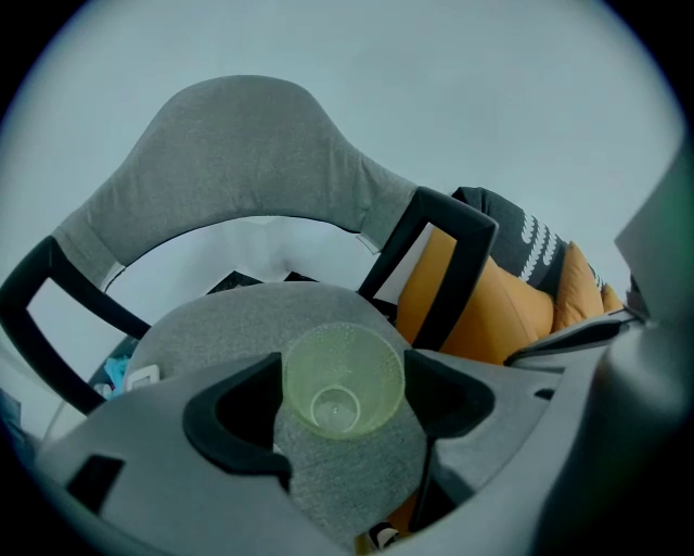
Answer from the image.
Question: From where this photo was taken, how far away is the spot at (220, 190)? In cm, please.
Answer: approximately 22.5 centimetres

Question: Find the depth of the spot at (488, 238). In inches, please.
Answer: approximately 4.9 inches

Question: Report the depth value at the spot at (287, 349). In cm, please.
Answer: approximately 19.2 centimetres

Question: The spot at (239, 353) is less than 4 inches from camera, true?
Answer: no

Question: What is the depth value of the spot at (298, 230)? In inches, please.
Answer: approximately 25.2 inches

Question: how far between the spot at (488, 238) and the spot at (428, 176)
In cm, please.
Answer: approximately 39.5 centimetres

